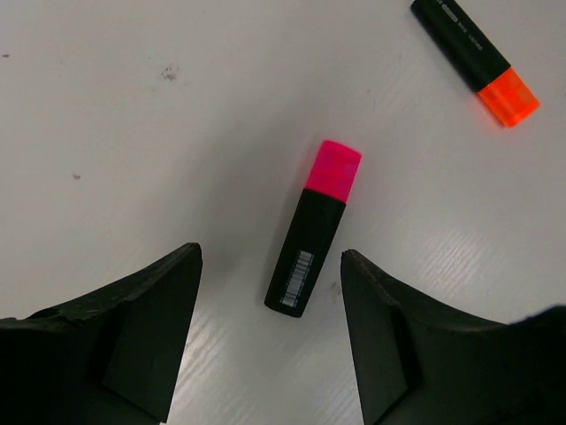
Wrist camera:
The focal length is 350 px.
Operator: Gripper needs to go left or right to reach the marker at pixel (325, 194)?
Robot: right
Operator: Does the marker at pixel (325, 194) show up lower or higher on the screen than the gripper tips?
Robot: higher
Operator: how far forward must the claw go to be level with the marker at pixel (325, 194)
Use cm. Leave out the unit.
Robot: 5.5
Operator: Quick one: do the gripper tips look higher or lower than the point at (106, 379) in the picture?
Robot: higher
